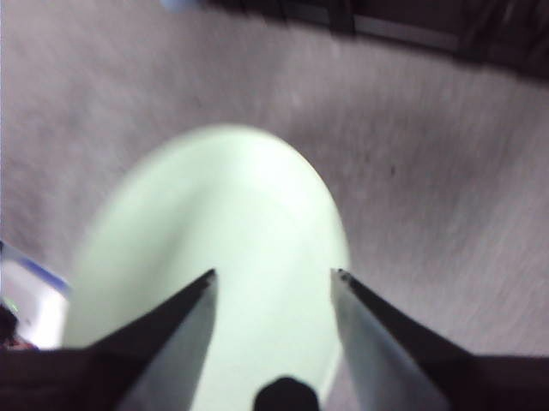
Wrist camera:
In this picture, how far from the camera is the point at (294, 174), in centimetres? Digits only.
22.2
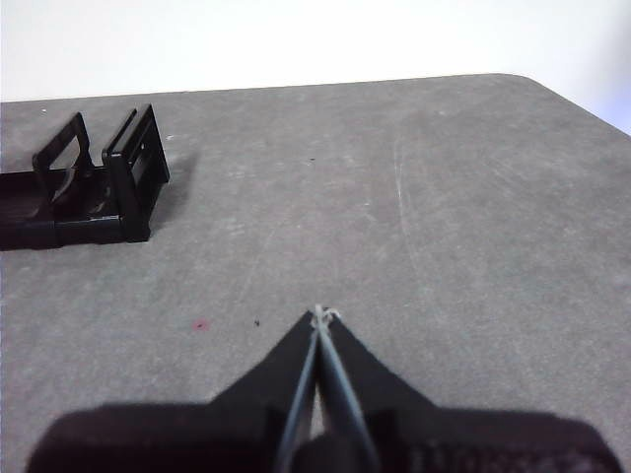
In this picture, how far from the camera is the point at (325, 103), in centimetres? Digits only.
65.1
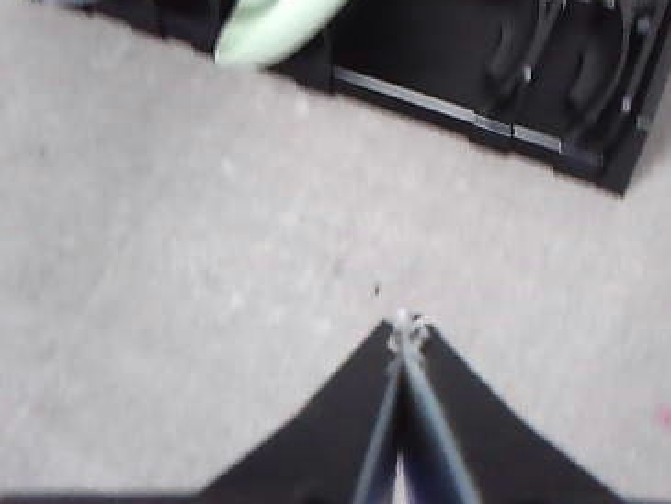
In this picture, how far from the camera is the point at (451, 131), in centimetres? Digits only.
47.1
